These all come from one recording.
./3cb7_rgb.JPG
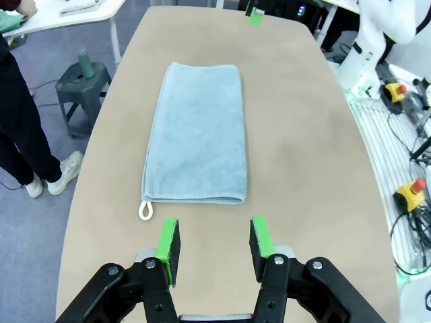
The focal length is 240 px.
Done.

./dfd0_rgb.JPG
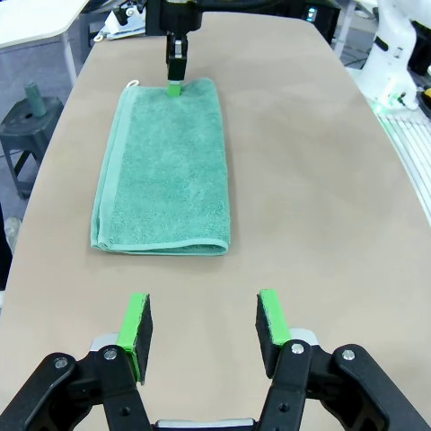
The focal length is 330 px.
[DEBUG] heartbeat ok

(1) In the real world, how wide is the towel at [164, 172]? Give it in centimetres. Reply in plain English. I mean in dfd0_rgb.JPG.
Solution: It's about 18.0 centimeters across.
